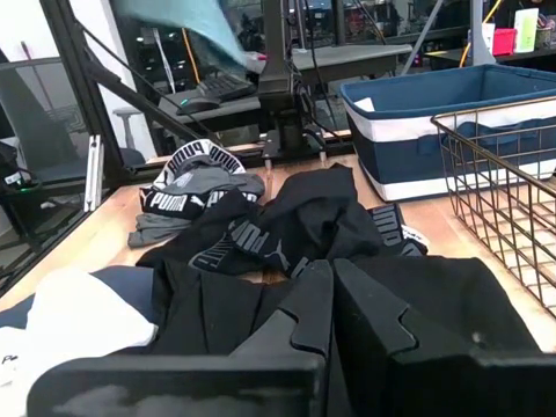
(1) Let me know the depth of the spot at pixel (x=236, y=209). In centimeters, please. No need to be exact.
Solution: Around 51 centimeters.
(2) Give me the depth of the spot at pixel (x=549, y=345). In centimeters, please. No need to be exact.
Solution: Around 26 centimeters.
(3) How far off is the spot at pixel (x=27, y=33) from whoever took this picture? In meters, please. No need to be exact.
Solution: Around 2.82 meters.
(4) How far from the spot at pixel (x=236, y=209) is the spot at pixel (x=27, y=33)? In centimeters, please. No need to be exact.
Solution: Around 318 centimeters.
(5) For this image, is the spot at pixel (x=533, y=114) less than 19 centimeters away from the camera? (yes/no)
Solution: No.
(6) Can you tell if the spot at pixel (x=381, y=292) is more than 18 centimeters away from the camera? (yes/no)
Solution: No.
